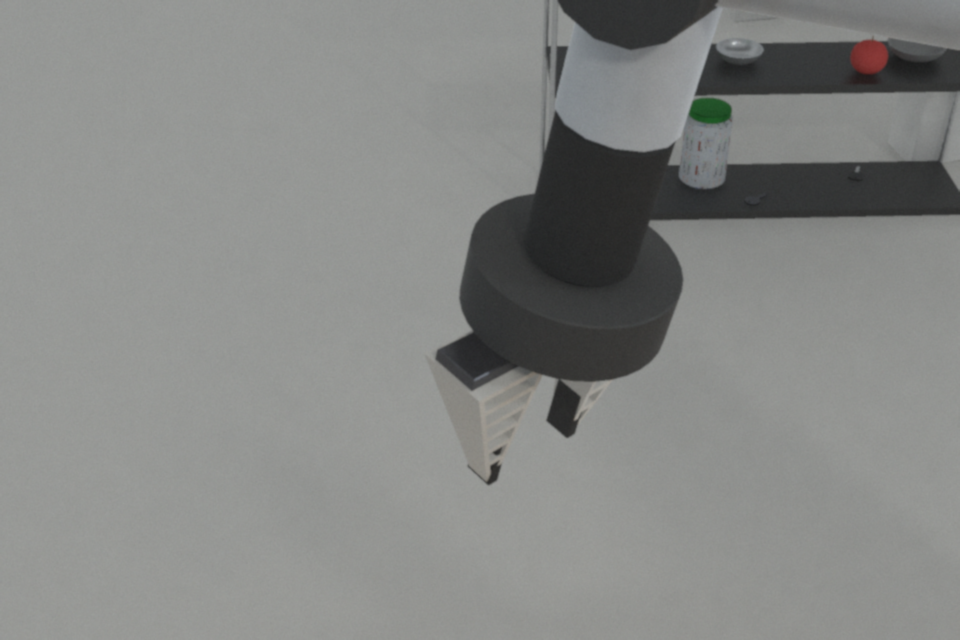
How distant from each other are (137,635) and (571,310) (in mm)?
1247

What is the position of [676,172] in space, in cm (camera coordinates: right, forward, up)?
(37.5, 238.4, 28.2)

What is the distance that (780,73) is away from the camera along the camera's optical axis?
2.16 metres

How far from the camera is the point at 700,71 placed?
413 mm

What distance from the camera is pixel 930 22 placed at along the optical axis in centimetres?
32.9

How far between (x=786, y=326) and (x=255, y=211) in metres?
0.98

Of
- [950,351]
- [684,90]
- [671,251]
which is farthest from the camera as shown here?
[950,351]

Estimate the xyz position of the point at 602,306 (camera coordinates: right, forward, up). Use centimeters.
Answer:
(4.4, 45.3, 0.5)

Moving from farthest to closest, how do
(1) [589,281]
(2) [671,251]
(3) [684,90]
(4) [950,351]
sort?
1. (4) [950,351]
2. (2) [671,251]
3. (1) [589,281]
4. (3) [684,90]

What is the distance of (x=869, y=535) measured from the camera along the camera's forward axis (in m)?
1.67

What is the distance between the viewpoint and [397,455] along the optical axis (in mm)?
1793

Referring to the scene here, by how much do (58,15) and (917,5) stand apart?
9.784 ft

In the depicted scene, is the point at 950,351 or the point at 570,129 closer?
the point at 570,129

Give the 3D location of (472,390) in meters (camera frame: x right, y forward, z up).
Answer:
(-0.003, 0.455, -0.026)

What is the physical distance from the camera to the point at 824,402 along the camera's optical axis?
188.1 cm

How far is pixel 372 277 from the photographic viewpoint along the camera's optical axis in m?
2.14

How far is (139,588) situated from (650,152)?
1337 mm

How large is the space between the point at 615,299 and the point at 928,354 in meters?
1.65

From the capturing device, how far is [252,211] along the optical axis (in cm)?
231.0

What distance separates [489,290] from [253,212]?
75.19 inches

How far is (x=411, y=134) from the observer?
8.330 feet

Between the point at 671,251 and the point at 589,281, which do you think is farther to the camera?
the point at 671,251
